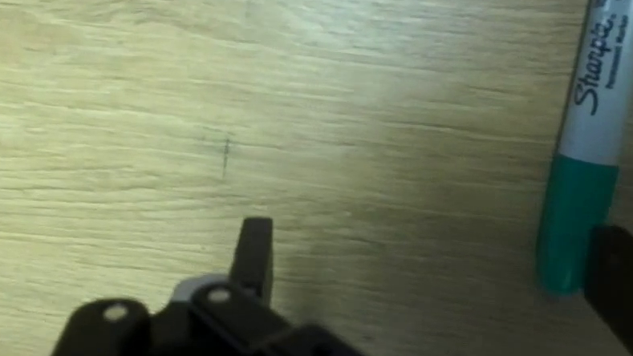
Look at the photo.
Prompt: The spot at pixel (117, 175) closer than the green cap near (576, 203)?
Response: No

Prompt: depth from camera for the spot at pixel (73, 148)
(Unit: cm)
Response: 25.2 centimeters

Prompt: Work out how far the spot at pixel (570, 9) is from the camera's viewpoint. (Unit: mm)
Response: 213 millimeters

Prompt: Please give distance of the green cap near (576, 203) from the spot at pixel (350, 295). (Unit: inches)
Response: 3.8 inches

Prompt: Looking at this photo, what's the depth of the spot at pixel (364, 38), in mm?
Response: 225 millimeters

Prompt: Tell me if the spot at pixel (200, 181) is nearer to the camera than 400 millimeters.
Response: Yes

